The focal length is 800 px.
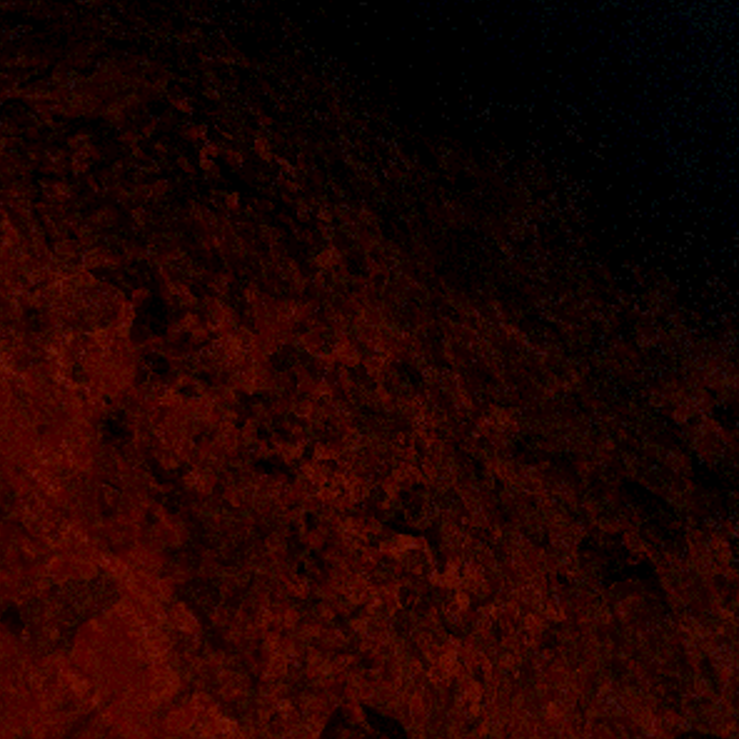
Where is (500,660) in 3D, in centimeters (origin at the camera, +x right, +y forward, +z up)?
(28, 164, -62)

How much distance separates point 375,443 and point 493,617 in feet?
1.51

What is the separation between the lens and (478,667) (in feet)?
5.24

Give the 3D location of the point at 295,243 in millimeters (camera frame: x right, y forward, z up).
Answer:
(-155, 1796, 269)

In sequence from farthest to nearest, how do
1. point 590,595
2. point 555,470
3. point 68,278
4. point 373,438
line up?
point 555,470 → point 590,595 → point 373,438 → point 68,278

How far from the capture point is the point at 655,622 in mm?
1832

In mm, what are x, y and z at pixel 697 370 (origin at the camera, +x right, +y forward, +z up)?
(992, 2346, -10)

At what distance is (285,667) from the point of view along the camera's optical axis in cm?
140

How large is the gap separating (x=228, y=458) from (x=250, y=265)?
0.42m

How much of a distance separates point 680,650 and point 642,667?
12cm

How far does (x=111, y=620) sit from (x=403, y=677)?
1.78ft

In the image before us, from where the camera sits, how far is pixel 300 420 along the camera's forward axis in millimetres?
1626

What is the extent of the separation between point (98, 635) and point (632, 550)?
1.24 meters

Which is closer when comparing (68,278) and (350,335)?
(68,278)

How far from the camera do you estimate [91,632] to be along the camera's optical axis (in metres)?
1.32

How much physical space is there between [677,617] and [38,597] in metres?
1.42

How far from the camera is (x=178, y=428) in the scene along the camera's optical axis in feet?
4.86

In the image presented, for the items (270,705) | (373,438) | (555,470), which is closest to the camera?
(270,705)

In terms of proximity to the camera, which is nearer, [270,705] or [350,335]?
[270,705]

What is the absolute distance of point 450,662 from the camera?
5.12 ft

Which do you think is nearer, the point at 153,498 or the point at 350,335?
the point at 153,498

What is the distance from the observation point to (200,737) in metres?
1.32

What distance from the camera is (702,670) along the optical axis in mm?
1821
